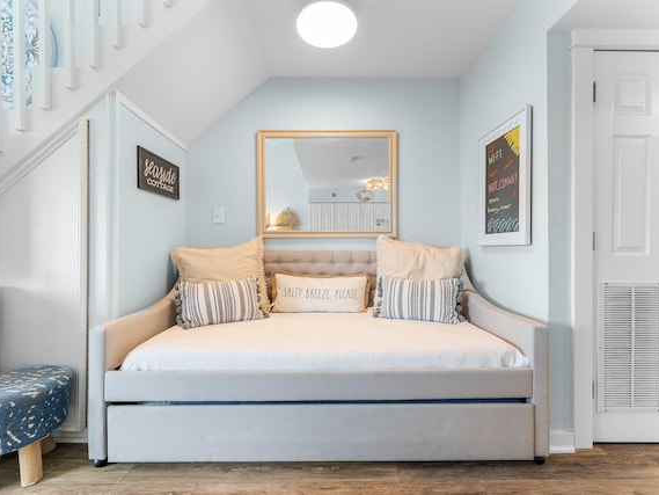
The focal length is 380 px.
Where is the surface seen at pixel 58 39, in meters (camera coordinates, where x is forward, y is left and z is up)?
(2.08, 1.49, 1.14)

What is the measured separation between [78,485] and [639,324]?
254 cm

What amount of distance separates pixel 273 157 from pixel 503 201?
5.04 feet

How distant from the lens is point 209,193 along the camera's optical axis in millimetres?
2699

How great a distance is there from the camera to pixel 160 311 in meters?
2.02

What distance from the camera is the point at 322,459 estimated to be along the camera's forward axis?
5.10 ft

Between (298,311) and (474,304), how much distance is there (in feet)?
3.53

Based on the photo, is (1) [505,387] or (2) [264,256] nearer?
(1) [505,387]

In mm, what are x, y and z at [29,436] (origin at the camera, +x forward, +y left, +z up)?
(1439, 1143, -719)

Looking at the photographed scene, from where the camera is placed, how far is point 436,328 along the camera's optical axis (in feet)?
6.47

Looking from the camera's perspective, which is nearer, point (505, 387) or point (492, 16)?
point (505, 387)

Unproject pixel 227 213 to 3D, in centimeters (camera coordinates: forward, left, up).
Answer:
(269, 73, 24)

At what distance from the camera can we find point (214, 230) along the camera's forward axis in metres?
2.69

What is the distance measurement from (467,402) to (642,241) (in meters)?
1.14

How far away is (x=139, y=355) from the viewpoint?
1.60m

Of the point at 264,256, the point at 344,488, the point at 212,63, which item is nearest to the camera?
the point at 344,488

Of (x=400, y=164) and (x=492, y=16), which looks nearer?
(x=492, y=16)

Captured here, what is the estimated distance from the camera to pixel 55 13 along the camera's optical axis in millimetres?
2053

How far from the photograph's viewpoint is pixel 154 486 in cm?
150

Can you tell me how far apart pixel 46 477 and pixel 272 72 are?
8.22 ft

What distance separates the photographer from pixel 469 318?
226 cm

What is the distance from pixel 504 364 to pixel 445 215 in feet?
4.34

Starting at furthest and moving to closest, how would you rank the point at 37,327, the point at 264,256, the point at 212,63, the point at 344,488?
1. the point at 264,256
2. the point at 212,63
3. the point at 37,327
4. the point at 344,488
